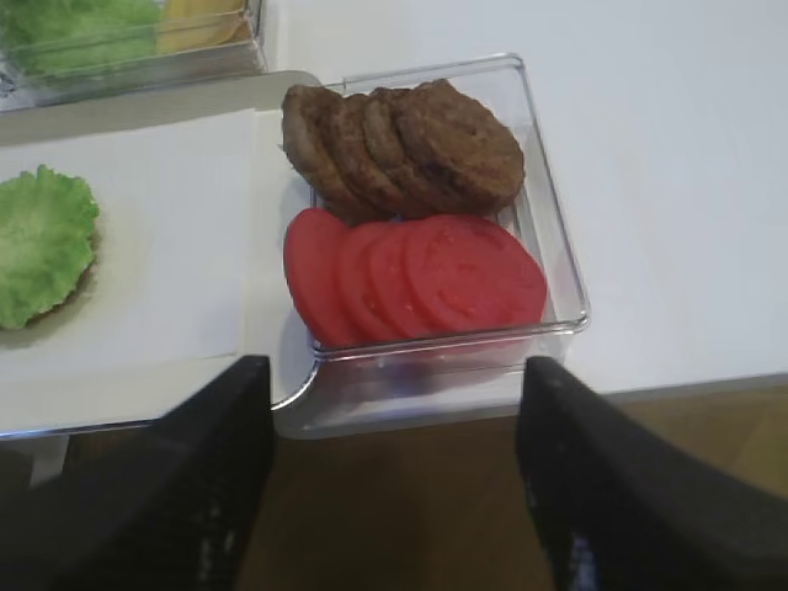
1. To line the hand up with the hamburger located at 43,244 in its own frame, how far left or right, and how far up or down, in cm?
Left 21.5 centimeters / down 5.0 centimeters
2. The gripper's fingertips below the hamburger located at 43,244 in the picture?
Yes
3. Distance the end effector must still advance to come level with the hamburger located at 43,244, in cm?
25.1 centimeters
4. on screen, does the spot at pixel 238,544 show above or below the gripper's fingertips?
Below
